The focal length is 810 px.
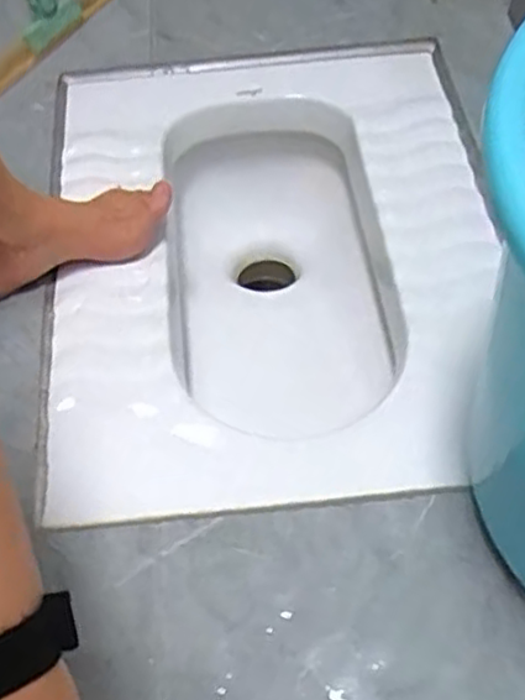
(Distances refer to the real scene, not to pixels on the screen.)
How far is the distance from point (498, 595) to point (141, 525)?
0.25 meters

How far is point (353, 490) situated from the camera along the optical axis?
60.7 cm

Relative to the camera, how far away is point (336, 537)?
57.8cm

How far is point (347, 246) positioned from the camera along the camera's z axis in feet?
2.93

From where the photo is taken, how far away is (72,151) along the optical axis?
2.872ft

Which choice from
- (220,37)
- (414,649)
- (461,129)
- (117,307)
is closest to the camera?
(414,649)

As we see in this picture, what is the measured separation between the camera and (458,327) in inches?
25.96

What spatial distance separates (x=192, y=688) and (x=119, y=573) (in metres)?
0.09

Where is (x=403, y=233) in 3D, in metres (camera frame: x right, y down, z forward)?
(0.133, -0.111, 0.769)

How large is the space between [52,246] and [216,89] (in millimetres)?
326

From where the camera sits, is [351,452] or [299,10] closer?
[351,452]

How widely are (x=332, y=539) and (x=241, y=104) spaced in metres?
0.53

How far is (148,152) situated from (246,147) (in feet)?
0.41

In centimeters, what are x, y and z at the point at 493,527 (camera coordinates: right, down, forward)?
(15.7, 12.1, 55.6)

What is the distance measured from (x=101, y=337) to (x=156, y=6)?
52.8 centimetres

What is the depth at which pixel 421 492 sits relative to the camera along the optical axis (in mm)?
596

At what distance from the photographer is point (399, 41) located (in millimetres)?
908

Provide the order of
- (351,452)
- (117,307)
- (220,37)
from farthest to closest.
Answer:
1. (220,37)
2. (117,307)
3. (351,452)

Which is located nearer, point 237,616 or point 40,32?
point 237,616

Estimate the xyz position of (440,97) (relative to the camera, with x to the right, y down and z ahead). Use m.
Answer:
(0.193, -0.274, 0.879)

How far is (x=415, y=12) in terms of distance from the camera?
0.93 meters

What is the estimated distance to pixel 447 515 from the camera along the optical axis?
1.906ft

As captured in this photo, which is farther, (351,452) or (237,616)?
(351,452)
